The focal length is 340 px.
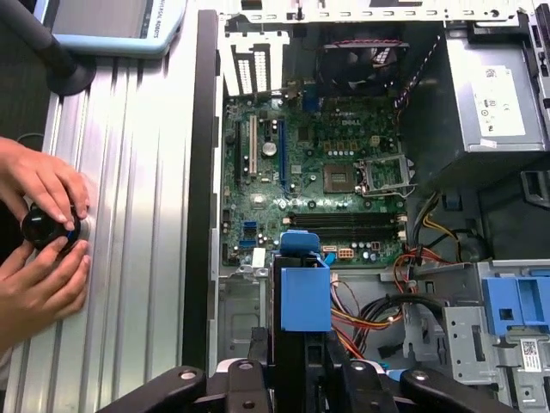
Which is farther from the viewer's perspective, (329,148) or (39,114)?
(39,114)

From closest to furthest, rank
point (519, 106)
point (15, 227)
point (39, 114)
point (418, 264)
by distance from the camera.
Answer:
1. point (519, 106)
2. point (418, 264)
3. point (15, 227)
4. point (39, 114)

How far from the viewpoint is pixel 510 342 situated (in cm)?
27.8

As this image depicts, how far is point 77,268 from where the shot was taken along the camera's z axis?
434 mm

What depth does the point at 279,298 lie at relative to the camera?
131 millimetres

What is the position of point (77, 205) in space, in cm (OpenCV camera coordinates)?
(-26.3, -0.8, 45.0)

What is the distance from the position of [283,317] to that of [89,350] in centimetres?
40.9

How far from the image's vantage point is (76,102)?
51.2 centimetres

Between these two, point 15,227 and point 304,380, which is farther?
point 15,227

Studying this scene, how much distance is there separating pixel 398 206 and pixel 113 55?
47.5cm

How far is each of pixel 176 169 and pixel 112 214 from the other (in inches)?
4.29

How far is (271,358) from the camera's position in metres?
0.128

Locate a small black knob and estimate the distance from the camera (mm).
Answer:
(48, 225), 418 mm

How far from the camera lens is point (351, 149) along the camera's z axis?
470mm

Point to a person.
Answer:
(39,285)

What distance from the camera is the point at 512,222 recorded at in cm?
39.9

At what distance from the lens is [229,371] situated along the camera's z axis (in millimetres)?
110

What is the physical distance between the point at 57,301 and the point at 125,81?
33.2 cm

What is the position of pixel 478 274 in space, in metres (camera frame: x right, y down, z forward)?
(0.176, 0.055, 0.292)
